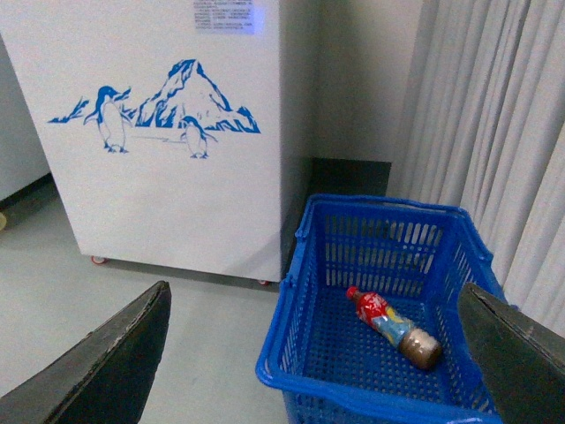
From the viewpoint of this photo, the blue basket located at column 287, row 292 is 516 mm away.
Of the spot at column 320, row 286 and the drink located at column 393, row 328, the more remote from the camera is the spot at column 320, row 286.
The range from the camera to the spot at column 192, row 409 is 630 mm.
Along the camera's viewing axis, the spot at column 524, row 41 is 475 mm out.
